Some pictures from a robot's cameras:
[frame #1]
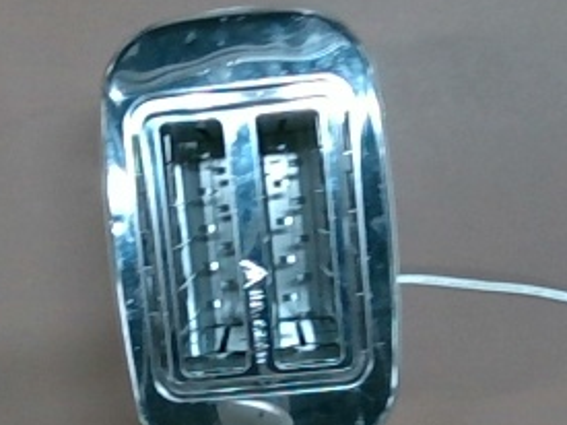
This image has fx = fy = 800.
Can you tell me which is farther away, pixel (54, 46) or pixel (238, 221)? pixel (54, 46)
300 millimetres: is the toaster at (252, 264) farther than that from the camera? Yes.
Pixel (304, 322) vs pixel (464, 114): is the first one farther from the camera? No.
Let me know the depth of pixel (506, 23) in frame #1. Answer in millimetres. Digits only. 613
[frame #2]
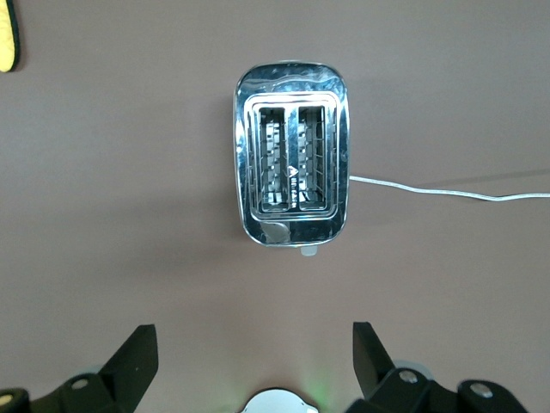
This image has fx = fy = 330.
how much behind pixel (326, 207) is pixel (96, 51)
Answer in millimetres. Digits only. 116
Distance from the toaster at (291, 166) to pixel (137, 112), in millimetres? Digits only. 336
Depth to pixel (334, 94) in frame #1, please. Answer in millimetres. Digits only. 434
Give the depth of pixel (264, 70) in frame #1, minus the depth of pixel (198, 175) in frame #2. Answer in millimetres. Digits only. -199
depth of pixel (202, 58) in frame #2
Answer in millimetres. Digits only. 587
